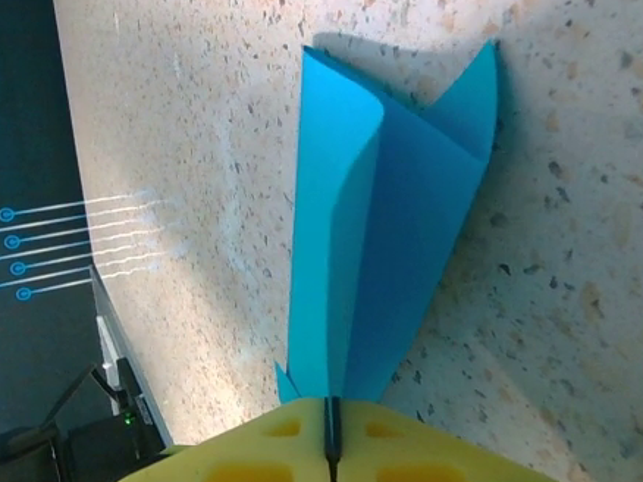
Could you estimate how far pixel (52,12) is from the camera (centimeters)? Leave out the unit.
66.3
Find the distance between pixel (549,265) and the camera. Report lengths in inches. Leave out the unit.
3.5
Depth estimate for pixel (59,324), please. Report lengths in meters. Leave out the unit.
0.788
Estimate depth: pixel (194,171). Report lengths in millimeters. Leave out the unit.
249
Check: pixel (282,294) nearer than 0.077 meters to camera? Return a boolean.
false
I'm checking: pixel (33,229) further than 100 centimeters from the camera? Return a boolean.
false
